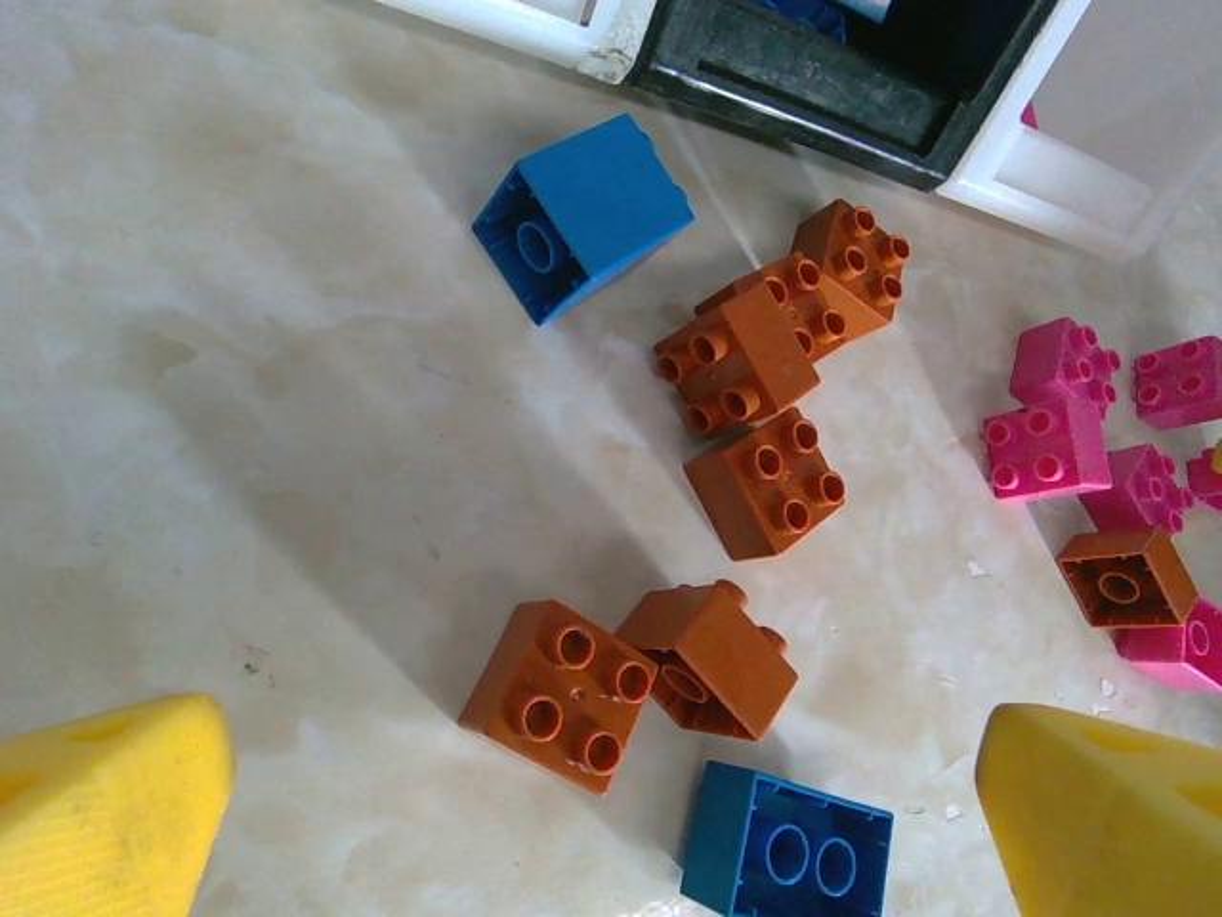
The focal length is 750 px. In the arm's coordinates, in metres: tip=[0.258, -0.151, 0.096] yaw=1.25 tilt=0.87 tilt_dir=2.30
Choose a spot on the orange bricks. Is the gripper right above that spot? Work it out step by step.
Orange bricks: pixel (564, 694)
Spot straight below the gripper: (411, 709)
Gap right in the image ≈ 0.027 m
Gap up in the image ≈ 0.004 m
Image right, in the arm's axes = (cos(yaw), sin(yaw)) = (cos(1.25), sin(1.25)) = (0.315, 0.949)
Image up, in the arm's axes = (-sin(yaw), cos(yaw)) = (-0.949, 0.315)
Move = gap right * image right + gap up * image up = 0.027 * (0.315, 0.949) + 0.004 * (-0.949, 0.315) = (0.005, 0.027) m
New position = tip + move = (0.258, -0.151) + (0.005, 0.027) = (0.263, -0.124) m
Distance to move = sqrt(0.005^2 + 0.027^2) = 0.027 m
Lined up (within 0.02 m)? 0.027 >= 0.02, so no
